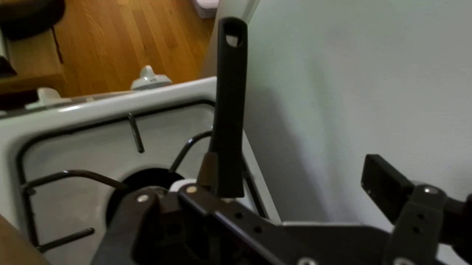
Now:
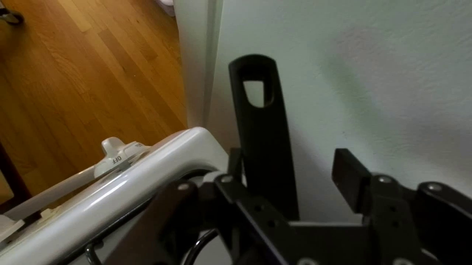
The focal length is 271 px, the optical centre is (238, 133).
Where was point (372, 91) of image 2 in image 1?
[332, 71]
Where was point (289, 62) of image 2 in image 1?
[289, 49]
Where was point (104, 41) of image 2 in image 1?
[135, 18]
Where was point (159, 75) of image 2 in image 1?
[173, 63]
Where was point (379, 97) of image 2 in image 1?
[334, 76]
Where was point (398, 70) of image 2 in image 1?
[347, 58]
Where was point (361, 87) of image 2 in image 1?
[327, 68]
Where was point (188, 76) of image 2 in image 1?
[209, 57]
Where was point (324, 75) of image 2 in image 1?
[308, 59]
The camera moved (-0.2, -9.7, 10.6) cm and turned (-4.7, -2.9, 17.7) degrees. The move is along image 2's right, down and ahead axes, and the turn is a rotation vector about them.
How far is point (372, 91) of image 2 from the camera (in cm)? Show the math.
Match in image 1: (332, 71)
Lens distortion: small
Without the rotation = (332, 71) rotated by (4.7, 2.9, -17.7) degrees = (322, 17)
Parallax in y = 17 - 91 = -74 px
Pixels from centre = 17 - 133 = -116 px
Depth = (focal length * move down - pixels from centre * move ahead) / parallax = (271 * (-9.7) - (-116) * 10.6) / (-74) = (-2628.7 - (-1229.6)) / (-74) = -1399.1 / (-74) = 18.9 cm
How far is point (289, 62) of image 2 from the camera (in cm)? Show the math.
Match in image 1: (289, 49)
Lens distortion: small
Without the rotation = (289, 49) rotated by (4.7, 2.9, -17.7) degrees = (272, 9)
Parallax in y = 9 - 62 = -53 px
Pixels from centre = 9 - 133 = -124 px
Depth = (focal length * move down - pixels from centre * move ahead) / parallax = (271 * (-9.7) - (-124) * 10.6) / (-53) = (-2628.7 - (-1314.4)) / (-53) = -1314.3 / (-53) = 24.8 cm
